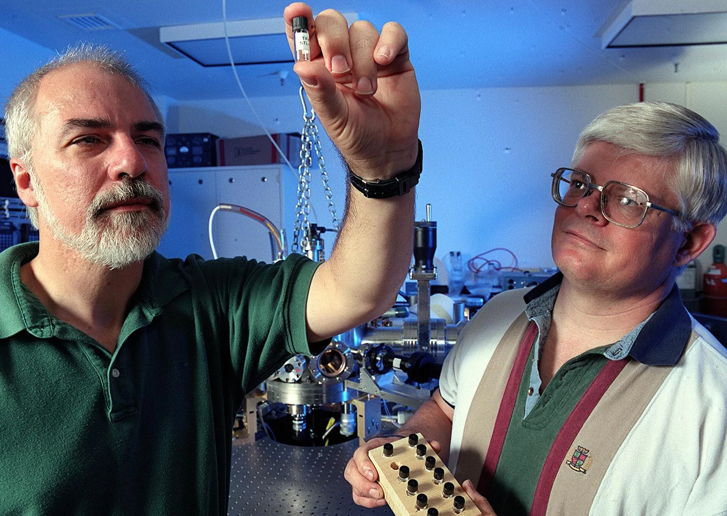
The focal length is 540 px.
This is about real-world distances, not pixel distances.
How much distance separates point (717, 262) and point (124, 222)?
406 cm

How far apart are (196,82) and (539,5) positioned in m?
2.45

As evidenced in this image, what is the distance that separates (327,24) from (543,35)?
8.87 feet

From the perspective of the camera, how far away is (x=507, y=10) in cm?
267

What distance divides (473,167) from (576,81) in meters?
0.93

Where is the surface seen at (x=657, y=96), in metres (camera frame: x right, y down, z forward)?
(2.10, -1.16, 3.88)

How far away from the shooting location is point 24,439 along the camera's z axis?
29.5 inches

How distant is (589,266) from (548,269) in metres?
2.93

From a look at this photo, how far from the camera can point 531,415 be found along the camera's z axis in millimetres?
914

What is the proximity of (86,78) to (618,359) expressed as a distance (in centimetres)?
99

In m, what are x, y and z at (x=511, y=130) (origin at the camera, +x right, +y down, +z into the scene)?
(1.06, -0.91, 3.87)

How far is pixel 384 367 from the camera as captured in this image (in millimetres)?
1333

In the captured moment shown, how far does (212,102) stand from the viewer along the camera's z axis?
15.0 ft

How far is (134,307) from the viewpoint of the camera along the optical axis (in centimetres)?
92

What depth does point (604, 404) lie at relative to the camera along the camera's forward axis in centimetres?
86

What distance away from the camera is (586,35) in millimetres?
3036

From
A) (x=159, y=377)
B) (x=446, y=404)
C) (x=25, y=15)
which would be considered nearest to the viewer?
(x=159, y=377)

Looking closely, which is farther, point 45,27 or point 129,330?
point 45,27

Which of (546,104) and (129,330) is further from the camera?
(546,104)

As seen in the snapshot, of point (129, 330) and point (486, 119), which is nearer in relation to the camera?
point (129, 330)

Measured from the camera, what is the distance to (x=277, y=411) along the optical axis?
1.75 m

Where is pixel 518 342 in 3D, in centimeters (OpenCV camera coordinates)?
(30, 16, 103)

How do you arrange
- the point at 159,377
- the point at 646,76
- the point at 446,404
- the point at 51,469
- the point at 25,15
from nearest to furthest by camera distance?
the point at 51,469 → the point at 159,377 → the point at 446,404 → the point at 25,15 → the point at 646,76
